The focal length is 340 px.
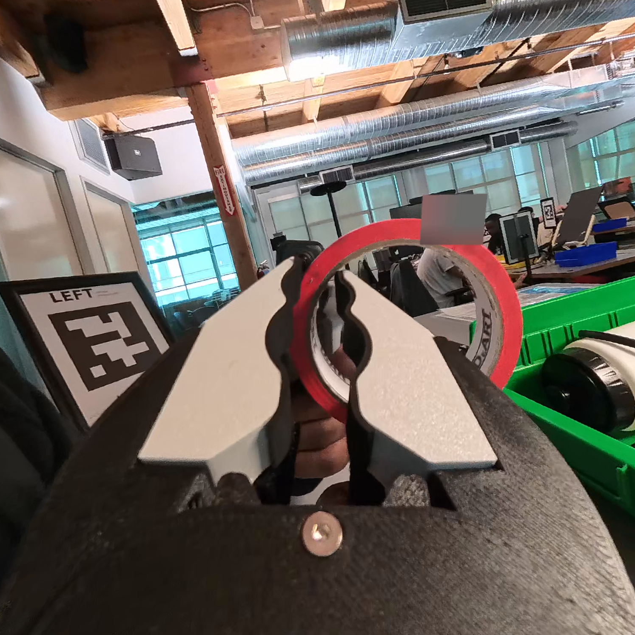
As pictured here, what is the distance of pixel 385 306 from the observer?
107 mm

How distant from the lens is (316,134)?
440.0 centimetres

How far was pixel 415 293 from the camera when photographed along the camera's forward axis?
236.7 centimetres

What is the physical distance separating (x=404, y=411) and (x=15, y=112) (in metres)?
3.597

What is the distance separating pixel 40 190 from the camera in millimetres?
2698

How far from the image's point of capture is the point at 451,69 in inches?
150.50

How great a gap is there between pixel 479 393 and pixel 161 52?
12.445ft

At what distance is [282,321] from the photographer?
0.108 meters

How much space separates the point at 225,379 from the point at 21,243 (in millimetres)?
3121

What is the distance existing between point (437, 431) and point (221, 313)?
0.217 ft

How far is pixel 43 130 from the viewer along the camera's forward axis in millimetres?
2753

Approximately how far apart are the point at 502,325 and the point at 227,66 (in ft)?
11.734

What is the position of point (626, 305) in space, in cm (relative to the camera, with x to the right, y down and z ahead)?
(29.2, -1.2, 31.7)

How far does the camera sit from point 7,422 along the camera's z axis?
29.5 cm

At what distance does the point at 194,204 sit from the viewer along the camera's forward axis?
15.810ft

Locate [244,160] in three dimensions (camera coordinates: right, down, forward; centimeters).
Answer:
(-97.4, -211.9, 450.3)

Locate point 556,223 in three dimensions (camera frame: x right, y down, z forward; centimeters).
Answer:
(231.5, -92.0, 322.0)
